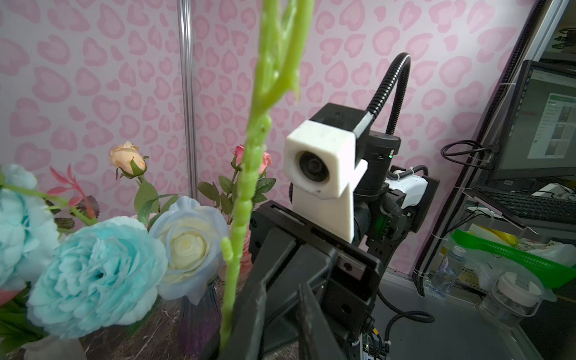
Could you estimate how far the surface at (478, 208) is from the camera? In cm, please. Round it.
about 61 cm
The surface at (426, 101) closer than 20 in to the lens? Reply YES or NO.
NO
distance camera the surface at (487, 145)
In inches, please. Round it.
about 22 in
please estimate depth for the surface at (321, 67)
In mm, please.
about 662 mm
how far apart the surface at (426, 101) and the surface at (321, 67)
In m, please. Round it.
about 0.33 m
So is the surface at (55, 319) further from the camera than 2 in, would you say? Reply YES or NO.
YES
